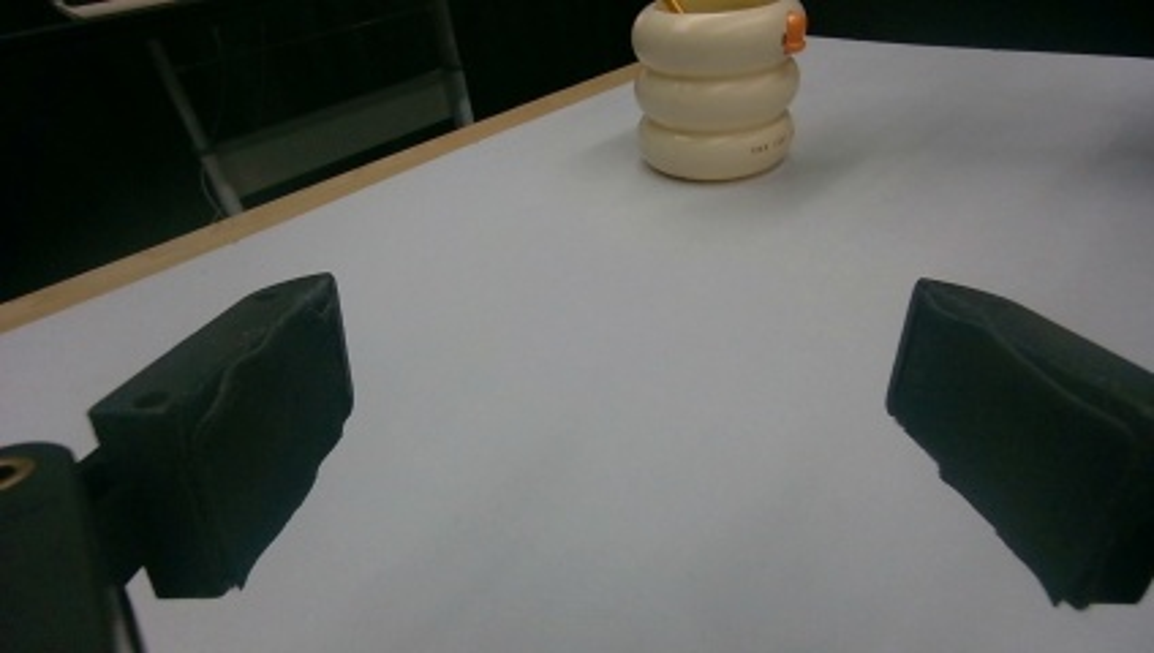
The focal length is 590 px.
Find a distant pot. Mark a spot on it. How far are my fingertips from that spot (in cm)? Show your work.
Where the fingertips would meet: pixel (629, 337), depth ≈ 11.2 cm
Distant pot: pixel (717, 88), depth ≈ 34.9 cm
Ahead = object depth - fingertip depth = 34.9 - 11.2 = 23.7 cm
Right of the fingertips ≈ 7.3 cm
Down from the fingertips ≈ -14.3 cm
Total distance = sqrt(ahead^2 + right^2 + down^2) = sqrt(23.7^2 + 7.3^2 + (-14.3)^2) = 28.6 cm
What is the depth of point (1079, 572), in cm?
6.5
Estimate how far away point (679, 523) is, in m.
0.189
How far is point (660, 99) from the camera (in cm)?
36.8
